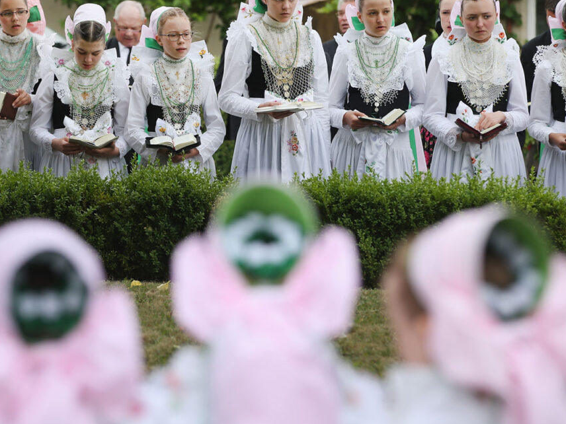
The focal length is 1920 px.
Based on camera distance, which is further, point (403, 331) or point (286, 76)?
point (286, 76)

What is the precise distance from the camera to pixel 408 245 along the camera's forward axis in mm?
4141

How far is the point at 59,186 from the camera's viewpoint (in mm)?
11661

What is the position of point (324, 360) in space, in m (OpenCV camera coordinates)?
(0.09, 0.32, 4.06)

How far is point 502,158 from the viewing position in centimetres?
1339

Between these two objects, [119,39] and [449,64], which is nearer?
[449,64]

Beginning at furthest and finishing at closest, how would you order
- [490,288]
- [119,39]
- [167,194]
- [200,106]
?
1. [119,39]
2. [200,106]
3. [167,194]
4. [490,288]

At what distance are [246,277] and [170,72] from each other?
9.03 meters

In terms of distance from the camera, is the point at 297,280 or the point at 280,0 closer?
the point at 297,280

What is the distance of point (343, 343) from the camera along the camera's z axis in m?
8.73

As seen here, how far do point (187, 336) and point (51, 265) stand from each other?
204 inches

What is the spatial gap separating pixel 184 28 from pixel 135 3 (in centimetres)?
361

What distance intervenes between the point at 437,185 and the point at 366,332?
8.28 feet

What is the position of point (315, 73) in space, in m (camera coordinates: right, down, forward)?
(0.23, -0.96, 13.25)

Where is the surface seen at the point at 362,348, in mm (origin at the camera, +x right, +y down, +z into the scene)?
(351, 607, 8521)

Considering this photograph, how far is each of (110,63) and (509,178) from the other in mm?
2909

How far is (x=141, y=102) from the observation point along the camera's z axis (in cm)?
1309

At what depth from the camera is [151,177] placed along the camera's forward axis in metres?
11.6

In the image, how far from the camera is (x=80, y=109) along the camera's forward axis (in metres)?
13.2

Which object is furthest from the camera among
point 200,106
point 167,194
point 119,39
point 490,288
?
point 119,39

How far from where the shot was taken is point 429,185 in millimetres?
11287

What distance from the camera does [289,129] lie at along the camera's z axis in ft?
43.3

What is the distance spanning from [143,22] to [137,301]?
6.54 m
